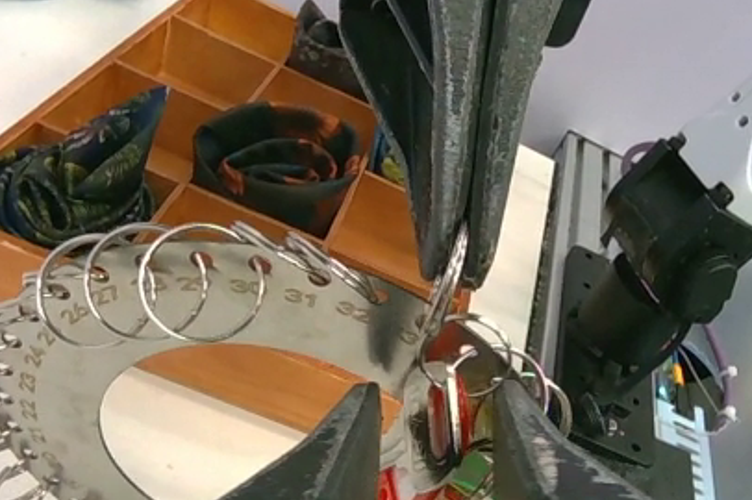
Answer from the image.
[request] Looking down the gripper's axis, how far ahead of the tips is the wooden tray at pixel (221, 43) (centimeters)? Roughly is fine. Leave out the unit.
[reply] 39
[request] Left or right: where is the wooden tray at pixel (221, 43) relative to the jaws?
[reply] left
